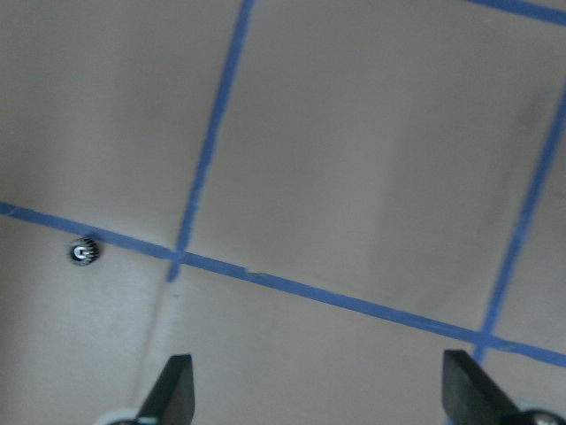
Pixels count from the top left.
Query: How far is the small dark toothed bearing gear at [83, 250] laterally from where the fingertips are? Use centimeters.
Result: Close to 17.1 centimeters left.
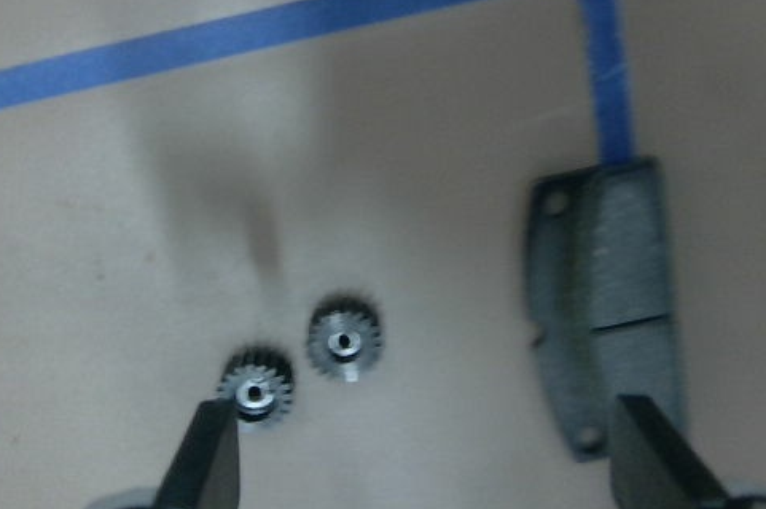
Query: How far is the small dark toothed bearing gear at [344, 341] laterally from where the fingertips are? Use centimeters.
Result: Close to 1.8 centimeters left.
